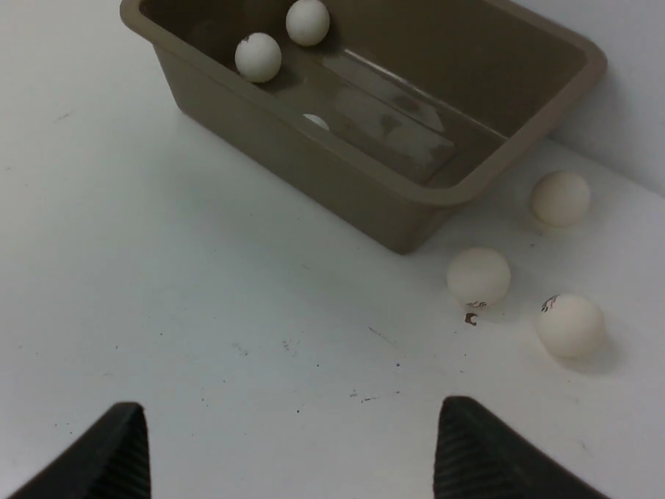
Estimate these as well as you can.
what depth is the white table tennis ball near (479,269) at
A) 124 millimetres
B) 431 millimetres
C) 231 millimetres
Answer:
B
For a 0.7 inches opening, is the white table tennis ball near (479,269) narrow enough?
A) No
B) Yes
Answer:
A
